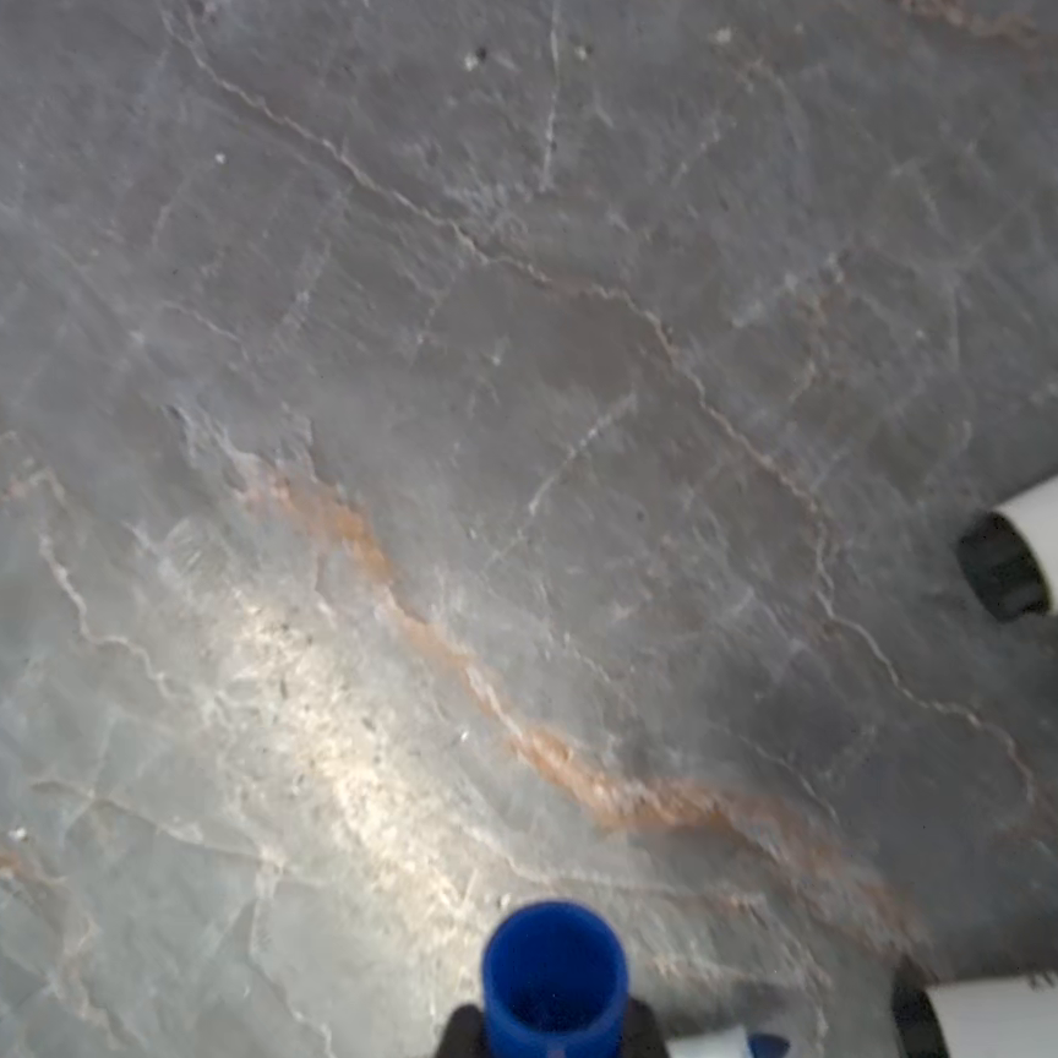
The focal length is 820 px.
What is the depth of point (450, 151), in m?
0.117
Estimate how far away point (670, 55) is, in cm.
11.0
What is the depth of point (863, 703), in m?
0.118
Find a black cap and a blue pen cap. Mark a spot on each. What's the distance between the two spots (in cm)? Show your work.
Black cap: at (997, 561), depth ≈ 10.3 cm
Blue pen cap: at (556, 959), depth ≈ 8.0 cm
Gap in the image plane ≈ 6.6 cm
Depth gap = 10.3 - 8.0 = 2.3 cm
Total distance = √(gap in the image plane² + depth gap²) = √(6.6² + 2.3²) = 7.0 cm
